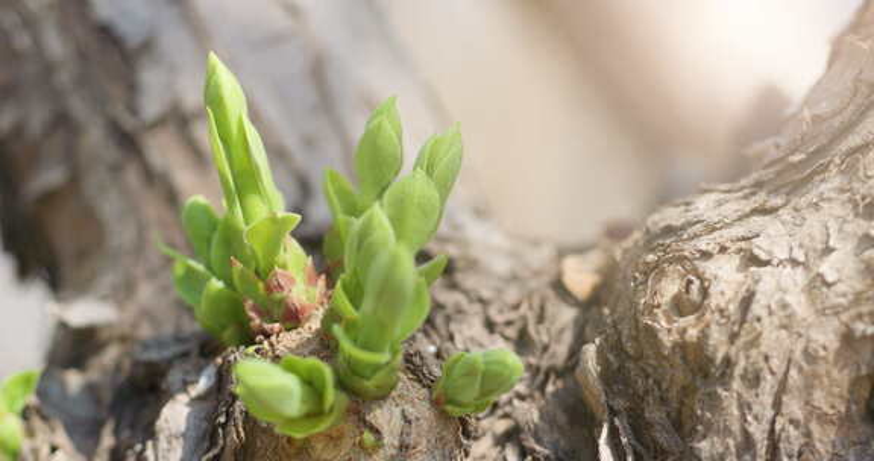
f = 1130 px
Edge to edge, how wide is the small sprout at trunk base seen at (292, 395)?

approx. 0.3 in

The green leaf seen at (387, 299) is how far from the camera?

approx. 4.6 in

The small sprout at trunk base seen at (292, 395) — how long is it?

approx. 0.5 in

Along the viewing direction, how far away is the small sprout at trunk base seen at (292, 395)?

approx. 4.6 in

